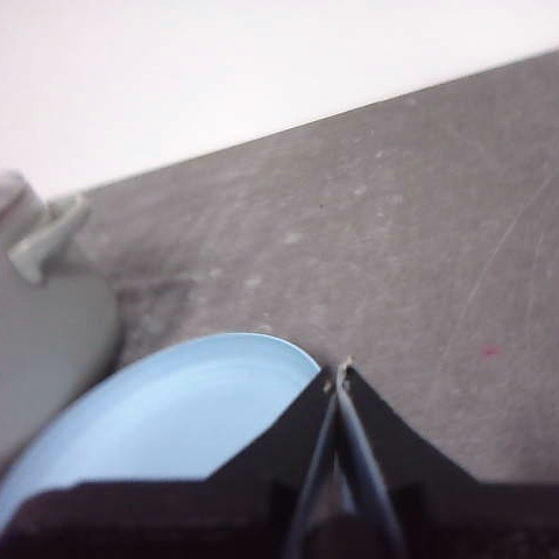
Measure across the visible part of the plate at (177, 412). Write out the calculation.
True size ≈ 18.9 cm
Edges: (4, 480), (316, 364)
Apparent size = √((316 - 4)² + (480 - 364)²) = 333 px
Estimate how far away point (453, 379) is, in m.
0.28
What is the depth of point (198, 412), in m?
0.32
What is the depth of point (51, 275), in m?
0.34
